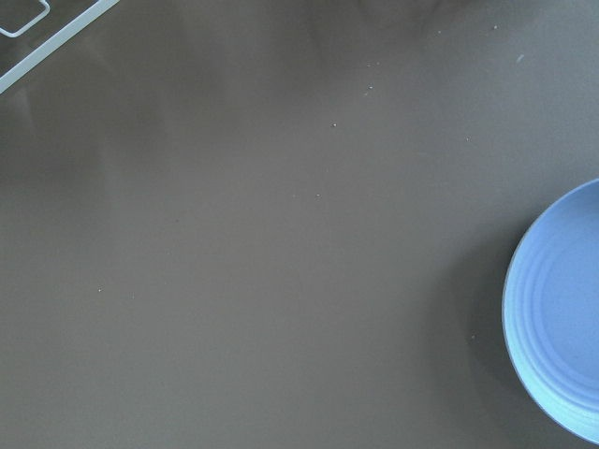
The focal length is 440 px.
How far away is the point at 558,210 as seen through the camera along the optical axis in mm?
353

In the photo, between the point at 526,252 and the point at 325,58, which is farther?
the point at 325,58

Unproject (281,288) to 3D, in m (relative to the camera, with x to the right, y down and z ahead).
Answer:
(-0.016, 0.053, 0.377)

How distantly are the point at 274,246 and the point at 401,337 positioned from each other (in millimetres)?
134

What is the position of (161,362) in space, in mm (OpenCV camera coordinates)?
(-120, 118, 378)

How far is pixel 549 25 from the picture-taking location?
37.7cm

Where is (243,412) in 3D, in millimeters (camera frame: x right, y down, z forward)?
(-48, 160, 375)

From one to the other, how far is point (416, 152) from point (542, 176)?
110 mm

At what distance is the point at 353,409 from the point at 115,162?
11.74 inches

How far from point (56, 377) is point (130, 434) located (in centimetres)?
8.2

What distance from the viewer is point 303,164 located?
1.247 ft

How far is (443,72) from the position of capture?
1.243 feet

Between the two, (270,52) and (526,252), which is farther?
(270,52)

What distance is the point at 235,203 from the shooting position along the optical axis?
38.1 centimetres

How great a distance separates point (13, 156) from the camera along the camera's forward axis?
387 millimetres

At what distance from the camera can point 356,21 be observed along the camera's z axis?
38.2 centimetres

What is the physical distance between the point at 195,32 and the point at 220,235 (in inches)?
7.15

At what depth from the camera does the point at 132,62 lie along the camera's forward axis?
0.39 metres

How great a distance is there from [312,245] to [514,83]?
225mm

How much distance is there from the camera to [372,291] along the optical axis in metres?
0.38
